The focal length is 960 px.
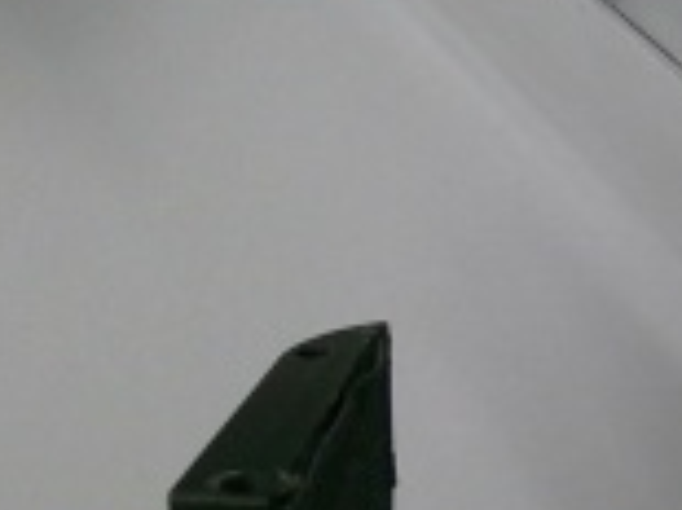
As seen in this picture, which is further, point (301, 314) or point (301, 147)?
point (301, 147)

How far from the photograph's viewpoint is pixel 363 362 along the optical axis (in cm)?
9.3

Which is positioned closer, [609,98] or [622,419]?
[622,419]

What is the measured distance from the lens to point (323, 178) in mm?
238

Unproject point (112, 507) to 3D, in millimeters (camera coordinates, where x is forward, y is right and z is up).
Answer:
(215, -47, -54)

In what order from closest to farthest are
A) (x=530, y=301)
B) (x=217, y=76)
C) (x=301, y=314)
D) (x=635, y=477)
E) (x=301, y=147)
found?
(x=635, y=477)
(x=530, y=301)
(x=301, y=314)
(x=301, y=147)
(x=217, y=76)

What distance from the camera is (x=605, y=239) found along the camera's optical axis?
199 mm

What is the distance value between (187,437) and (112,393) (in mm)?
24

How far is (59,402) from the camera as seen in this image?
0.772 ft

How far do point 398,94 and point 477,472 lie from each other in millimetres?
101

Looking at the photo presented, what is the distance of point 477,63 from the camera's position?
0.238 meters

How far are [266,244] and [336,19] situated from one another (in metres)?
0.069

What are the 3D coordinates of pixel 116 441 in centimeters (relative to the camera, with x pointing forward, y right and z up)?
(22.3, -4.8, -4.1)

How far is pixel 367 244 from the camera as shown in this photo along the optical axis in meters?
0.223

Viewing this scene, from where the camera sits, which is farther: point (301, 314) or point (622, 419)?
point (301, 314)

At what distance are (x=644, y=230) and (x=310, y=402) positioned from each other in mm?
132

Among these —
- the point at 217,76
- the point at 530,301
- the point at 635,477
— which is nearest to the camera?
the point at 635,477

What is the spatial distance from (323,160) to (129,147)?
0.057 m

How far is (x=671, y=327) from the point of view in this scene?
183 mm

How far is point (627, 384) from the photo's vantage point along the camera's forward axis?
7.12 inches

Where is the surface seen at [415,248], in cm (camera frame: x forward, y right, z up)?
(21.7, 1.7, 0.1)

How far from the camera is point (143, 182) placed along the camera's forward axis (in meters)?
0.261
